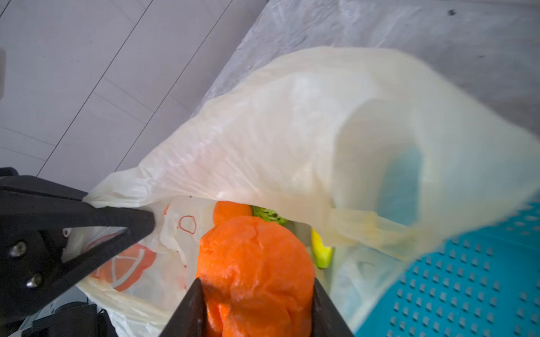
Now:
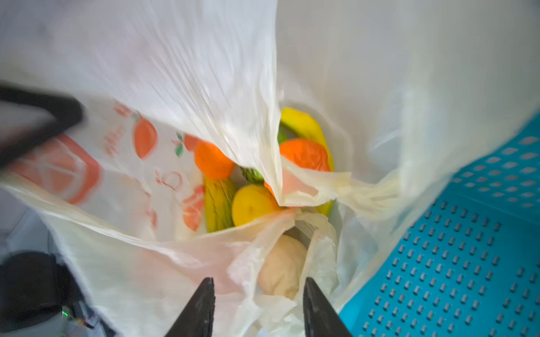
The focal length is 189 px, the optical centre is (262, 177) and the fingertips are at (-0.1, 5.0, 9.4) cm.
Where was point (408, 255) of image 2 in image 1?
[411, 285]
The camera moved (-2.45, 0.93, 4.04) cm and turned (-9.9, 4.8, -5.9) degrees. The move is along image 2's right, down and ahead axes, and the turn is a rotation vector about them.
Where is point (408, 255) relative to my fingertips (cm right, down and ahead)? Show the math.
Same point in image 1: (411, 285)
Lens distortion: small
With the camera's turn undone = (411, 285) rotated by (9.9, -4.8, 5.9) degrees = (368, 252)
Parallax in x = 368 − 408 = -40 px
Pixels from centre = 368 − 262 = 106 px
Depth = (focal length × move right − pixels from centre × move ahead) ÷ parallax = (189 × (-2.45) − 106 × 4.04) ÷ (-40) = (-463.05 − 428.24) ÷ (-40) = -891.29 ÷ (-40) = 22.3 cm
Right of the camera ≈ 17.4 cm
Down from the camera ≈ 8.5 cm
From the fingertips = (right, down, depth) − fingertips = (17.4, 8.5, 22.3) − (-0.1, 5.0, 9.4) = (17.5, 3.5, 12.9) cm
Between the fingers? no
